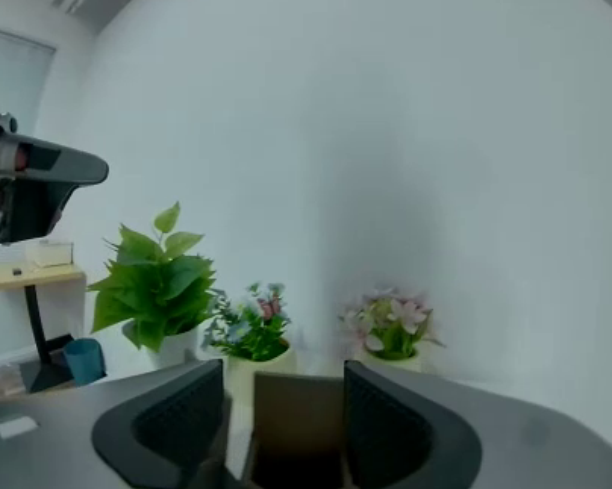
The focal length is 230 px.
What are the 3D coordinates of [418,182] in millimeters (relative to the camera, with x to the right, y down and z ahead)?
(216, -119, 412)

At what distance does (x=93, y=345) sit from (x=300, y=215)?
150.3 cm

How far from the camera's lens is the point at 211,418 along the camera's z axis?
0.07 metres

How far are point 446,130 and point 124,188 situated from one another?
1058 millimetres

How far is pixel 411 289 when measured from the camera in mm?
421

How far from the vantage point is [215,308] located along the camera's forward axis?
31.3cm

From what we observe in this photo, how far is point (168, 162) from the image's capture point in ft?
2.11

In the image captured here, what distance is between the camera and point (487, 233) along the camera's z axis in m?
0.37

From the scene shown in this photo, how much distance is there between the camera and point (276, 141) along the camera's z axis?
0.51 metres

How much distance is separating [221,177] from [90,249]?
998 millimetres

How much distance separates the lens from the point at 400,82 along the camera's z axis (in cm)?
40.8

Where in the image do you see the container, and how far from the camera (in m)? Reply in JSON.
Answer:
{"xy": [297, 465], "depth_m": 0.152}

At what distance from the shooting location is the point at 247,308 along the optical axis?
1.037 feet

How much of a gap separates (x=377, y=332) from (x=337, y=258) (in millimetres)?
179

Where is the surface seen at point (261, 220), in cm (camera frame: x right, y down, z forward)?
(-10.4, -5.7, 52.7)

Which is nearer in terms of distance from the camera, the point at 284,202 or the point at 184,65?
the point at 284,202

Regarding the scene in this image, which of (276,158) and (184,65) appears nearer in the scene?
(276,158)

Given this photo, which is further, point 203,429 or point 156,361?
point 156,361
